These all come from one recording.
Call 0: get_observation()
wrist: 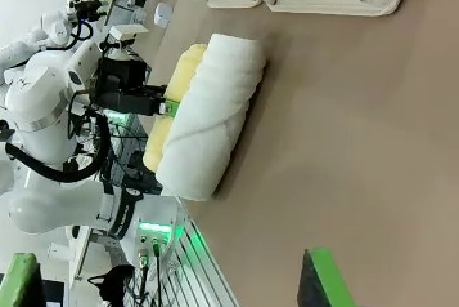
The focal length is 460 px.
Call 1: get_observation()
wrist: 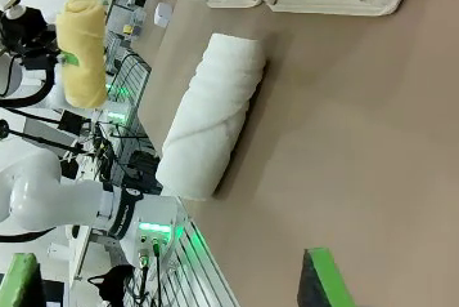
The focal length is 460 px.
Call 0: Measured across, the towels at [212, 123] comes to 8.3 cm.
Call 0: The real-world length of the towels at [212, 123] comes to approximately 21.4 cm.
